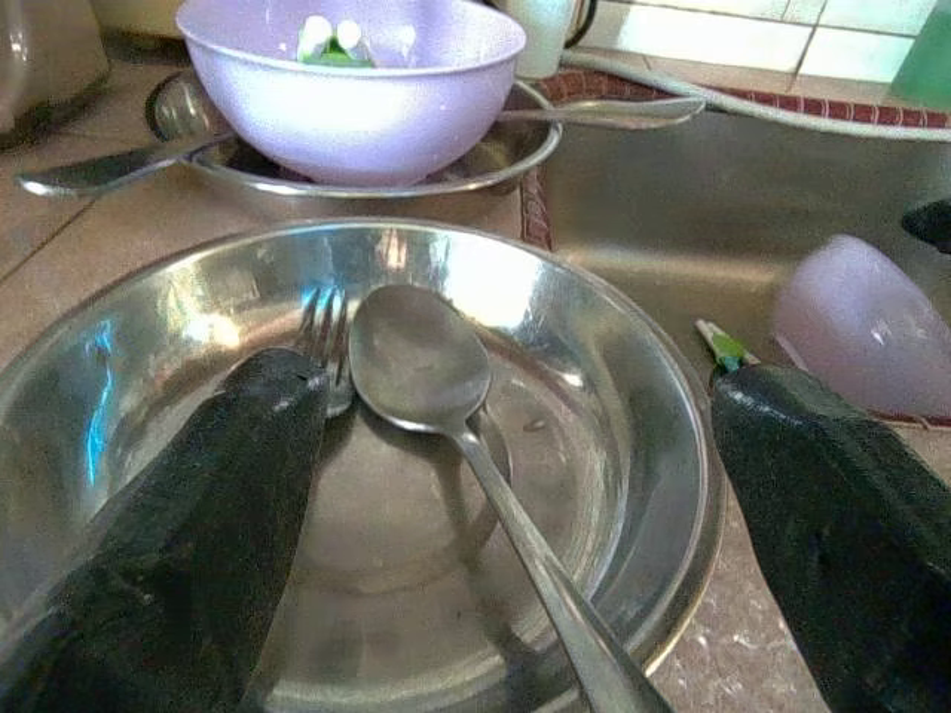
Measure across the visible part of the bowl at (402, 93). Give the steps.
Physical size ≈ 11.9 cm
Edge pixels: (208, 93), (508, 93)
Apparent size = 508 - 208 = 300 px
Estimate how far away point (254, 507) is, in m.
0.071
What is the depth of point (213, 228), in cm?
24.0
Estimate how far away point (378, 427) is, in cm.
17.3
